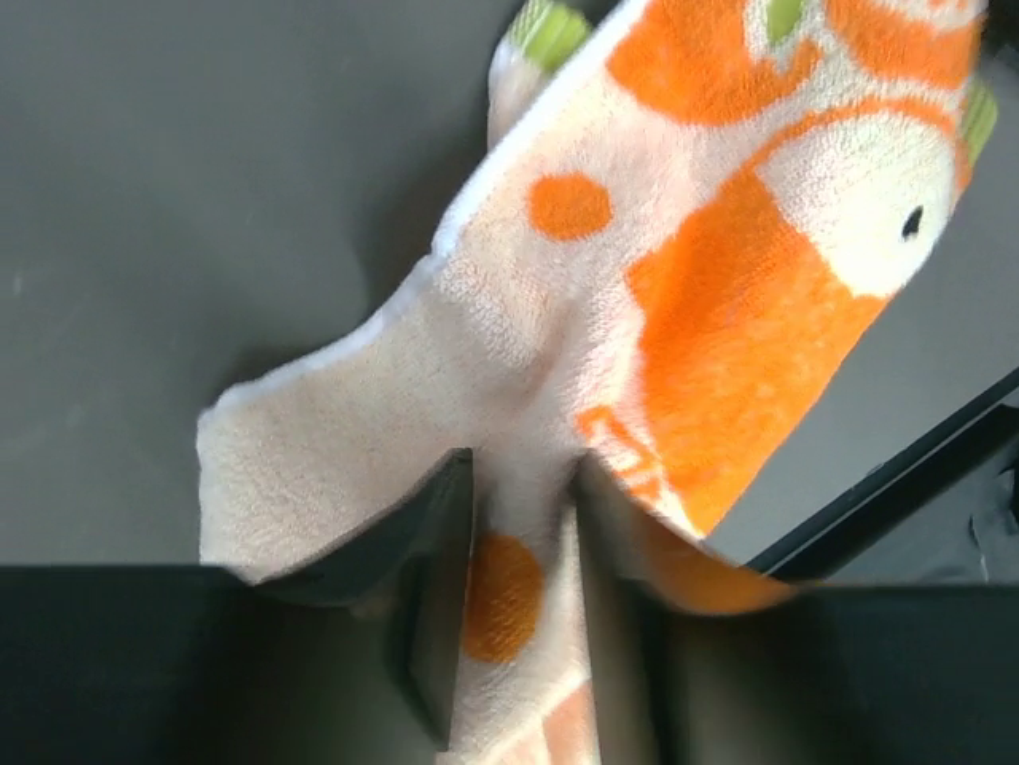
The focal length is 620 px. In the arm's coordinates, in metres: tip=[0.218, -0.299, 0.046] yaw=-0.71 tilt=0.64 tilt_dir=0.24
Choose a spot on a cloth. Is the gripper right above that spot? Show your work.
Cloth: pixel (701, 271)
Going straight down, the gripper lands at: (521, 463)
Offset right in the picture ≈ 0.048 m
Offset up in the picture ≈ 0.042 m
Picture right, in the arm's axes = (cos(yaw), sin(yaw)) = (cos(-0.71), sin(-0.71)) = (0.758, -0.652)
Picture up, in the arm's axes = (-sin(yaw), cos(yaw)) = (0.652, 0.758)
Move = offset right × picture right + offset up × picture up = 0.048 × (0.758, -0.652) + 0.042 × (0.652, 0.758) = (0.064, 0.001) m
Goal = tip + move = (0.218, -0.299) + (0.064, 0.001) = (0.282, -0.298) m
Distance to move = √(0.064² + 0.001²) = 0.064 m
Lined up (within 0.02 m)? 0.064 ≥ 0.02, so no
